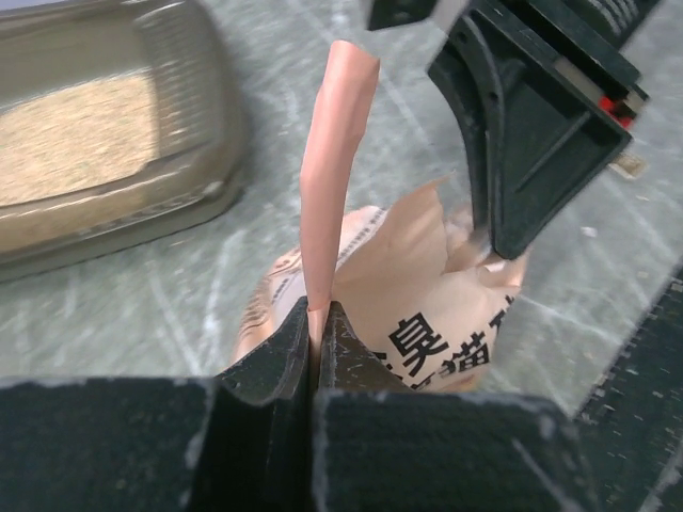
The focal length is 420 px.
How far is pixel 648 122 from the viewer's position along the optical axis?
0.41 meters

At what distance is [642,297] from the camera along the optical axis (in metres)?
0.34

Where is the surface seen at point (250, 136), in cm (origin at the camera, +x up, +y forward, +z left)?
(12.8, 43.3, 9.3)

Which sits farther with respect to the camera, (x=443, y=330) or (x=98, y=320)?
(x=98, y=320)

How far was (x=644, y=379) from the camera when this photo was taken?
318 mm

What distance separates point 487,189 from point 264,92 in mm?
311

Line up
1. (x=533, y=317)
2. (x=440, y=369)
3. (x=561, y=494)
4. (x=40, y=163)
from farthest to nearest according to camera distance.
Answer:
(x=40, y=163) > (x=533, y=317) > (x=440, y=369) > (x=561, y=494)

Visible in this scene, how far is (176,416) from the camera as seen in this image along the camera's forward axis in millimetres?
33

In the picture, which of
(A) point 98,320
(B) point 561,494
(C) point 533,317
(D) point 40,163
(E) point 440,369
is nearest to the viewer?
(B) point 561,494

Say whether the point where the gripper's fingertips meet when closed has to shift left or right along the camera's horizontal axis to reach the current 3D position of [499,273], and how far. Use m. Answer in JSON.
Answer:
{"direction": "right", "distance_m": 0.087}

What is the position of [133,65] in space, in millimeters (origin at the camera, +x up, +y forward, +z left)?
(216, 463, 231)

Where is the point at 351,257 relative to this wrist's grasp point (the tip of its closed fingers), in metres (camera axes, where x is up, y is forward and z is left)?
(0.018, 0.015, -0.010)

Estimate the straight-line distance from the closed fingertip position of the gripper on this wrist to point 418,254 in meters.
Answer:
0.06

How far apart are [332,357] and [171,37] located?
1.324 feet

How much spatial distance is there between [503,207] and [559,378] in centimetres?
18.9

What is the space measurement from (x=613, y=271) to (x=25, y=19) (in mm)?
598

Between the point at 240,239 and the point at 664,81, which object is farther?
the point at 664,81

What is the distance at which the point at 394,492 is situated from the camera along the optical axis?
0.03m

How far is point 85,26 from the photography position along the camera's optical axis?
1.367 feet

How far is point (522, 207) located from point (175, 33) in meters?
0.35

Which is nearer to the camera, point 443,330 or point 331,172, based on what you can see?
point 331,172

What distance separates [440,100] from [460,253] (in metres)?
0.27

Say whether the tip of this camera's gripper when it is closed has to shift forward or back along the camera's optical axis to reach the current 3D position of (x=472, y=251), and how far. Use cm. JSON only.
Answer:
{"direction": "forward", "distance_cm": 7.0}

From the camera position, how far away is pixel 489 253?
21.8 cm

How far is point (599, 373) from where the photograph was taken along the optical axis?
0.32m

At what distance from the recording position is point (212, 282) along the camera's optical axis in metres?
0.37

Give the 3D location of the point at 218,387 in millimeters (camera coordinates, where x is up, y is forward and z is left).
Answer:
(-12, 38, 11)
